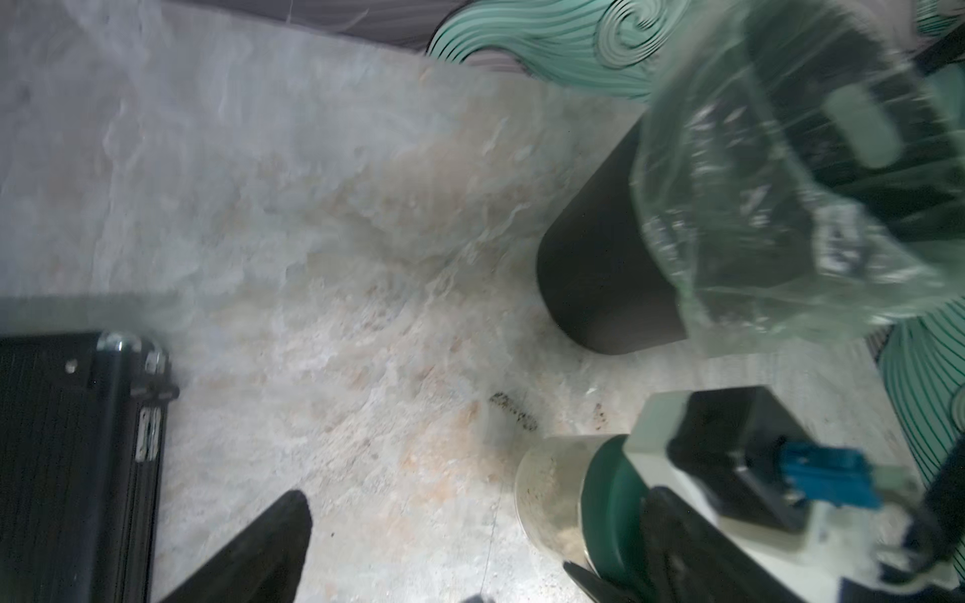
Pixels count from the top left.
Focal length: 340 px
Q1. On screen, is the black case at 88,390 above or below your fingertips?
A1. above

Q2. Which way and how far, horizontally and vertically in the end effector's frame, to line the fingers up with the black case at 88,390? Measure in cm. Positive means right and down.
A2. [-24.8, 5.3]

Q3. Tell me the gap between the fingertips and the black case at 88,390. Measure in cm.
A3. 27.6

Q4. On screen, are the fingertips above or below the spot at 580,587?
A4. above

